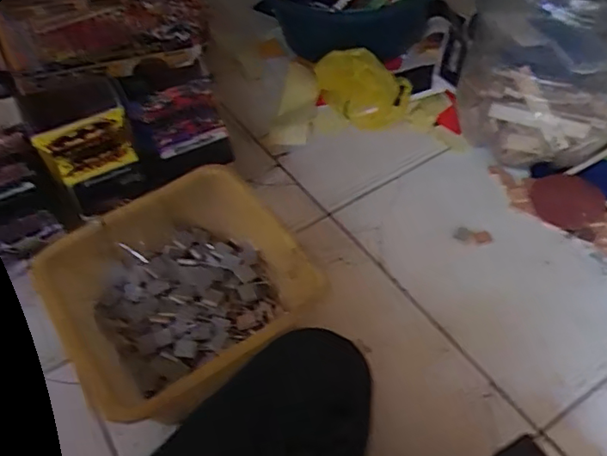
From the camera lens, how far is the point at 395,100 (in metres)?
0.945

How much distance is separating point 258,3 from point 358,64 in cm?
34.1

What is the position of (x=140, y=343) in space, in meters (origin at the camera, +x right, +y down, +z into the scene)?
(-0.196, 0.139, 0.691)

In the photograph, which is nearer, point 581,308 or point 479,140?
point 581,308

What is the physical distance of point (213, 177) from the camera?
74.5 cm

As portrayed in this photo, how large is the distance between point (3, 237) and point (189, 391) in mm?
402

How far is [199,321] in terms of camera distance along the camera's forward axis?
2.269ft

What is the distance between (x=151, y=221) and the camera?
736 millimetres

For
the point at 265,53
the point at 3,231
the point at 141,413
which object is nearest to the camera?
the point at 141,413

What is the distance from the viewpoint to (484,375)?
2.217ft

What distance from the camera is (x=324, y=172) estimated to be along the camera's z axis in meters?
0.901

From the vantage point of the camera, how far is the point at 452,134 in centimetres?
93.0

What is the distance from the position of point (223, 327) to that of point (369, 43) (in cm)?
60.5

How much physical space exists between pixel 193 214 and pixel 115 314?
0.159 m

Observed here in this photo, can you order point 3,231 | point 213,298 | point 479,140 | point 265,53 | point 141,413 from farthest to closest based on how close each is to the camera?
point 265,53, point 479,140, point 3,231, point 213,298, point 141,413

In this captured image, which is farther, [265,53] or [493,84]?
[265,53]

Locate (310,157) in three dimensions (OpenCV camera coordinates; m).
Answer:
(0.012, -0.115, 0.930)

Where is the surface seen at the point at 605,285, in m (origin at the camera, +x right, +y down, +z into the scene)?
(0.391, 0.074, 0.746)

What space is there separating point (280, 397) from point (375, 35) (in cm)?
70.4

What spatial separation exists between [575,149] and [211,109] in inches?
20.07

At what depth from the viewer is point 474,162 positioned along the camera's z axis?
0.884 metres

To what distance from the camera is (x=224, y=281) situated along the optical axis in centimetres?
73.1

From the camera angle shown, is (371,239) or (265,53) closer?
(371,239)
